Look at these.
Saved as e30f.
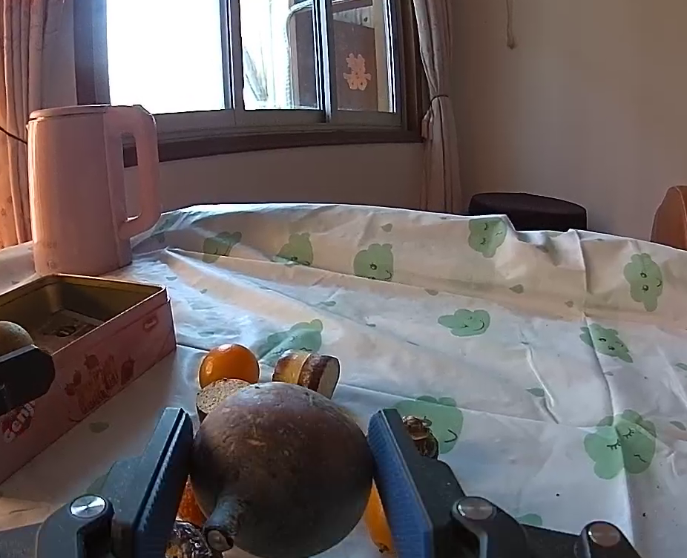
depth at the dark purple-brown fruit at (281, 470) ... 9.3 centimetres
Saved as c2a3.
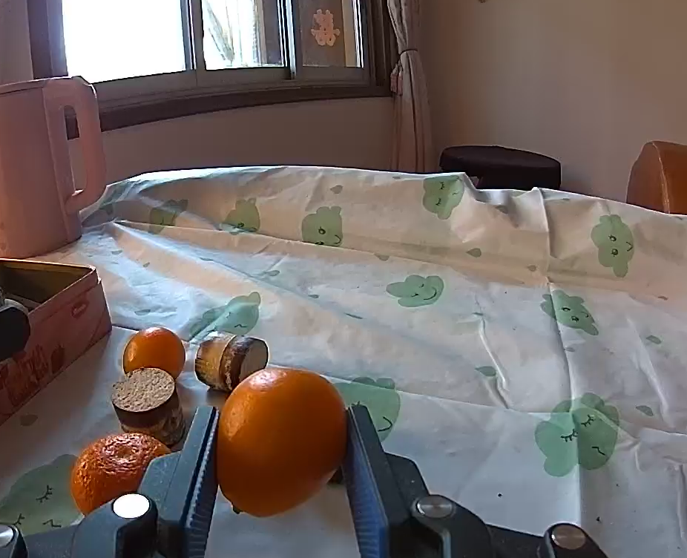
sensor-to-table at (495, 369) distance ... 25.9 centimetres
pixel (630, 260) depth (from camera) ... 35.8 centimetres
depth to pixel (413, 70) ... 219.8 centimetres
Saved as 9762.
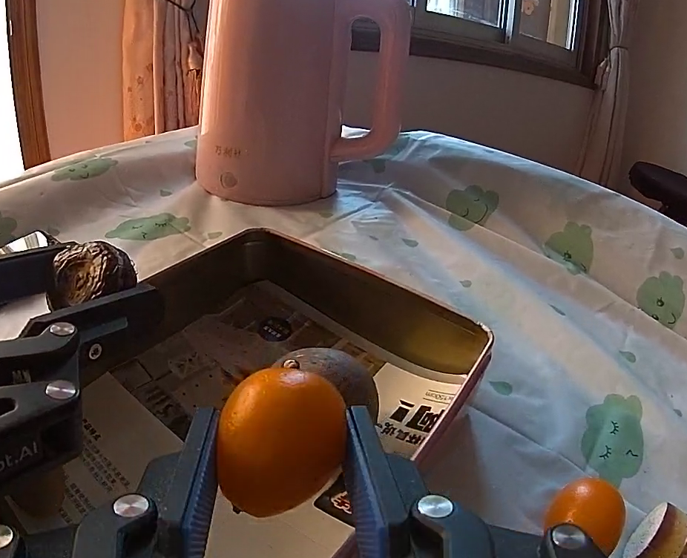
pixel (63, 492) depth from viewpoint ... 13.3 centimetres
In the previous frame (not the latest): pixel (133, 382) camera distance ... 20.2 centimetres
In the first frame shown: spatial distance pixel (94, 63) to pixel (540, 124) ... 216.4 centimetres
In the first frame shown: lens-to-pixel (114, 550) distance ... 6.0 centimetres
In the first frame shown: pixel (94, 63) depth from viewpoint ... 106.0 centimetres
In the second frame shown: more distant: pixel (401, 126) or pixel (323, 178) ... pixel (401, 126)
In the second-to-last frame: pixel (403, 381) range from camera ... 25.3 centimetres
